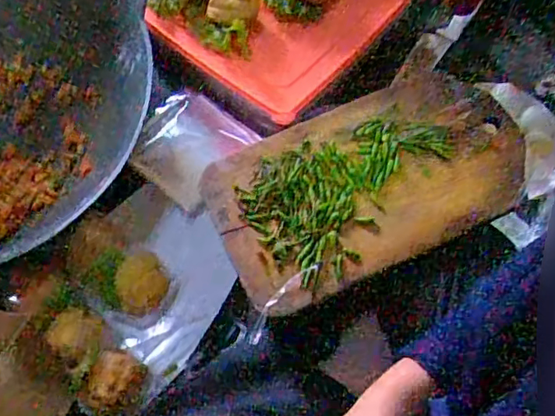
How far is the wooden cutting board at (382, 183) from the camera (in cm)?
56.9
